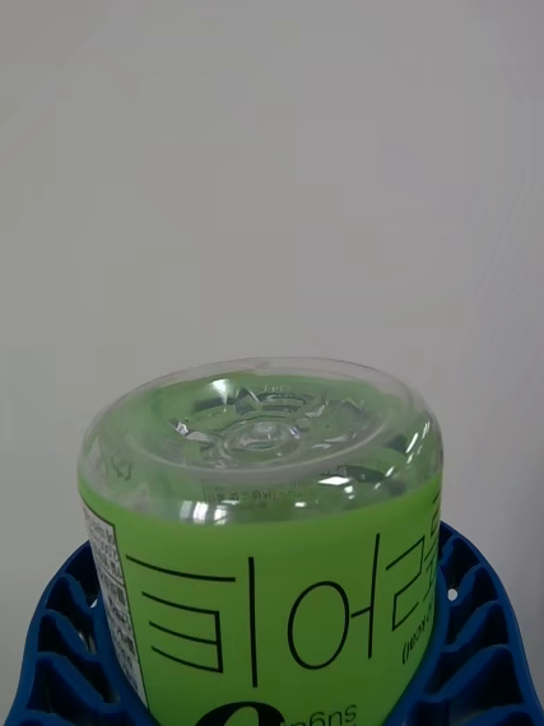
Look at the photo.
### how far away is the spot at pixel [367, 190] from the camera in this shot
34.8 centimetres

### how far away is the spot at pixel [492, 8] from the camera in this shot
39.0 centimetres

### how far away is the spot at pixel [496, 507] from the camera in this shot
55.9 centimetres

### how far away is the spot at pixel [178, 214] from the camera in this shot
26.5 centimetres

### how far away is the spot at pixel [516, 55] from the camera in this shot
41.1 centimetres

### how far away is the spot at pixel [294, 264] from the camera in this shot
31.4 centimetres

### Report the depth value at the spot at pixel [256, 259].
29.4 centimetres

